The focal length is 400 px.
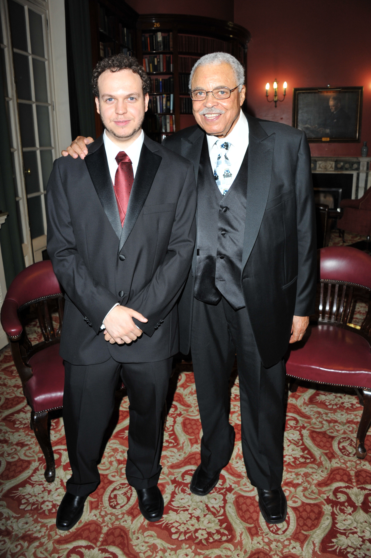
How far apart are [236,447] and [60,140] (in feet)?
13.3

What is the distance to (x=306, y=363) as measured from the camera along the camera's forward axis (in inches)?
81.2

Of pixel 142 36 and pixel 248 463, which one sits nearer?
pixel 248 463

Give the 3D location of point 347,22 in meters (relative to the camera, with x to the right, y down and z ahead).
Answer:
(3.25, -5.15, 8.03)

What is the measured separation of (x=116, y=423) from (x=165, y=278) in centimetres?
129

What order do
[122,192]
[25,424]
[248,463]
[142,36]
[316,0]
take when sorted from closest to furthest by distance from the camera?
1. [122,192]
2. [248,463]
3. [25,424]
4. [142,36]
5. [316,0]

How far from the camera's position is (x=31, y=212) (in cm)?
454

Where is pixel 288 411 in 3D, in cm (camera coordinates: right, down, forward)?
(64, 82, 246)

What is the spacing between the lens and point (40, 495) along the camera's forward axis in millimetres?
1856

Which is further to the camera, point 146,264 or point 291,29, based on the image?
point 291,29

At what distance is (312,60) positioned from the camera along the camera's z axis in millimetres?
8297

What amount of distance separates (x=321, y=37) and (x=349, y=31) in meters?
0.55

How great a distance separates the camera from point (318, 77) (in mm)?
8375

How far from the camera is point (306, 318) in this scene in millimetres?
1690

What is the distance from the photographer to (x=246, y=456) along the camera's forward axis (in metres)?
1.74

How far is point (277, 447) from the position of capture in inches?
67.8

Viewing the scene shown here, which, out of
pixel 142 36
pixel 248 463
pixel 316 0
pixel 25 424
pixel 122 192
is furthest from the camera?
pixel 316 0

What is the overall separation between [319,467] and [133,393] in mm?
1084

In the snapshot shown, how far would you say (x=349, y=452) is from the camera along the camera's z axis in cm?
211

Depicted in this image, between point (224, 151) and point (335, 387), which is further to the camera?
point (335, 387)

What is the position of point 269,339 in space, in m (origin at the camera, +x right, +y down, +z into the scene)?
(0.33, 0.24, 1.56)

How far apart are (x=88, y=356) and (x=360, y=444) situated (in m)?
1.49

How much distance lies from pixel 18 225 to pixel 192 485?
8.94 ft
